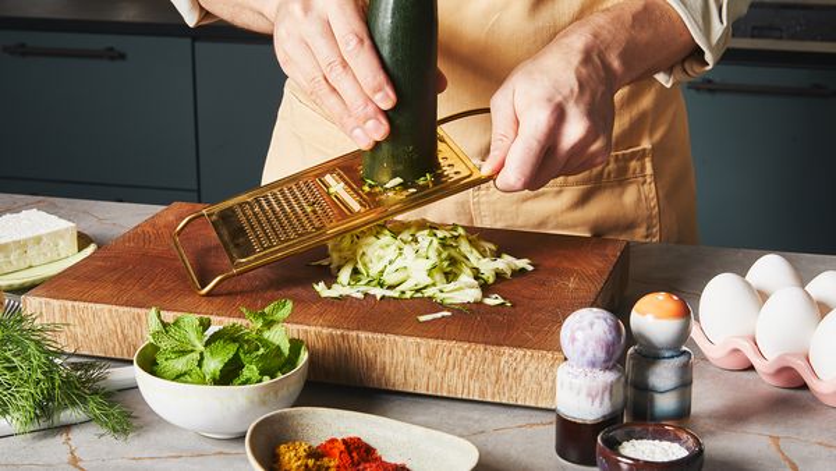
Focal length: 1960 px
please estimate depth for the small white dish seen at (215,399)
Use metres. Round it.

Close to 1.29 metres.

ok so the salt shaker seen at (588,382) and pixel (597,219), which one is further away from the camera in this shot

I'd go with pixel (597,219).

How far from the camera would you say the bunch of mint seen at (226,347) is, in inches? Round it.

The camera is 51 inches from the bunch of mint seen at (226,347).

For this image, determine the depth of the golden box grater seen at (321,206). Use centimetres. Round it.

It's 150 centimetres away.

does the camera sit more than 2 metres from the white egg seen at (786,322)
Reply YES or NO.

NO

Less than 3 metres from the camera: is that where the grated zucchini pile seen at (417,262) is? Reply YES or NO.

YES

